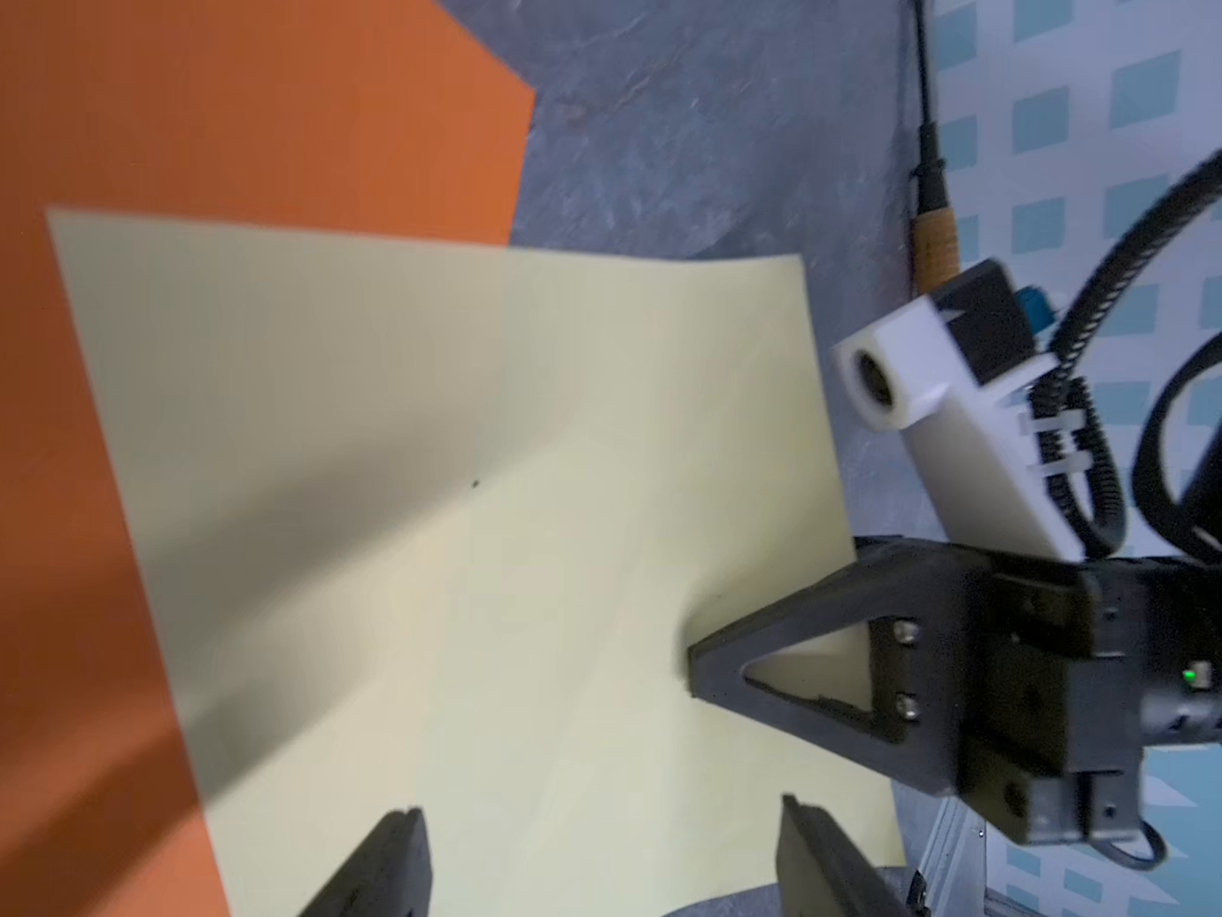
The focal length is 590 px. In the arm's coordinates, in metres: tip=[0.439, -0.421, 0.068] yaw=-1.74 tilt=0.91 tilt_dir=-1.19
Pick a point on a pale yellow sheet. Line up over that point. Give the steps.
Pale yellow sheet: pixel (471, 469)
Where the gripper would land: (426, 756)
Offset right in the picture: about 0.010 m
Offset up in the picture: about 0.058 m
Picture right, in the arm's axes = (cos(yaw), sin(yaw)) = (cos(-1.74), sin(-1.74)) = (-0.168, -0.986)
Picture up, in the arm's axes = (-sin(yaw), cos(yaw)) = (0.986, -0.168)
Move = offset right * picture right + offset up * picture up = 0.010 * (-0.168, -0.986) + 0.058 * (0.986, -0.168) = (0.056, -0.020) m
Goal = tip + move = (0.439, -0.421) + (0.056, -0.020) = (0.495, -0.441) m
Distance to move = sqrt(0.056^2 + (-0.020)^2) = 0.059 m
Lined up before the move (within 0.02 m)? 0.059 >= 0.02, so no
